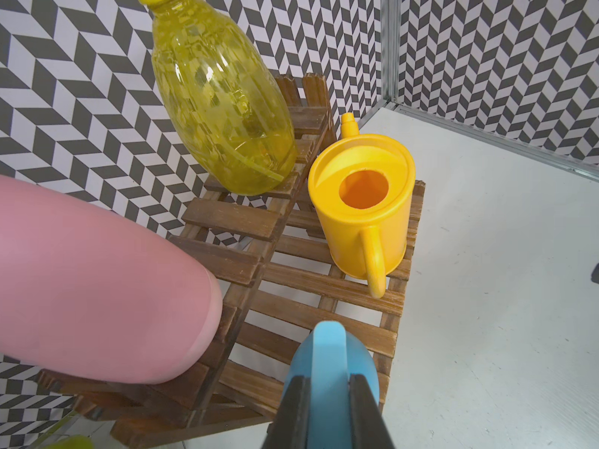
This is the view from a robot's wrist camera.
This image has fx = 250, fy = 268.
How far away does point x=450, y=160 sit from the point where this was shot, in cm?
Looks like 53.3 cm.
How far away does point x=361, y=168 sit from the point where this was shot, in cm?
Looks like 22.5 cm.
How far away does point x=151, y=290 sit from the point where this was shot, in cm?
Looks like 13.1 cm.
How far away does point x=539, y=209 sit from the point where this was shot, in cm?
Looks like 43.4 cm.
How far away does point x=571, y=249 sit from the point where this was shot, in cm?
Looks like 38.7 cm.
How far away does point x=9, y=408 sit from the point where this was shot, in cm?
Looks like 38.8 cm.
